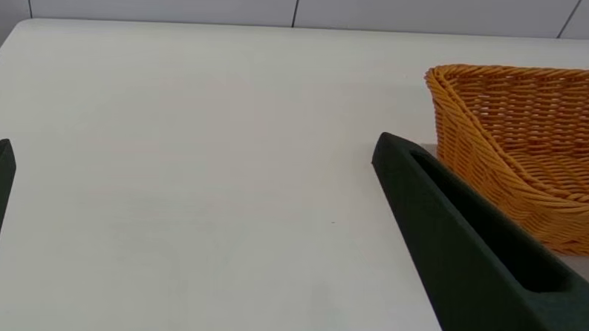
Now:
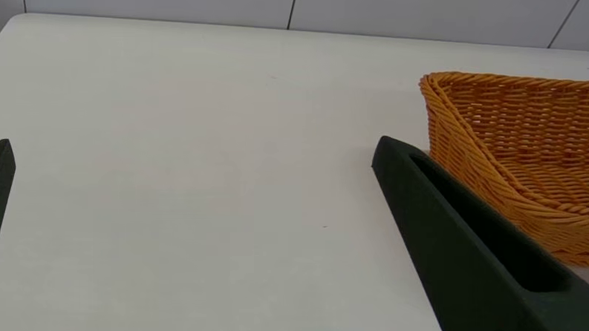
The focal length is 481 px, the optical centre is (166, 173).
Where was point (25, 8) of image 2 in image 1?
[31, 13]
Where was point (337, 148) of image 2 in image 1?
[342, 144]
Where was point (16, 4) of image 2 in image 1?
[21, 10]
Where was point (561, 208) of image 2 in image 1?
[572, 198]
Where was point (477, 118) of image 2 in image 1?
[484, 110]
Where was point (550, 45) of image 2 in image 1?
[559, 35]
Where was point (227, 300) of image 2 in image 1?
[233, 297]
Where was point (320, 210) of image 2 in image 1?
[326, 206]
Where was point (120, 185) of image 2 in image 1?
[125, 185]
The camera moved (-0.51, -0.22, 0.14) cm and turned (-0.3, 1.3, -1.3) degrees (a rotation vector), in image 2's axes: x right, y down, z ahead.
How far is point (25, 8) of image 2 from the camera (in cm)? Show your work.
Same point in image 1: (31, 13)
Lens distortion: small
Without the rotation = (31, 13) rotated by (0.3, -1.3, 1.3) degrees = (23, 6)
Disparity in x = 23 − 25 = -2 px, too small to triangulate
Estimated depth ≈ 60.7 cm
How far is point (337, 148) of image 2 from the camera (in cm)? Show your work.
Same point in image 1: (342, 144)
Lens distortion: small
Without the rotation = (342, 144) rotated by (0.3, -1.3, 1.3) degrees = (330, 146)
Disparity in x = 330 − 337 = -7 px, too small to triangulate
Estimated depth ≈ 43.0 cm
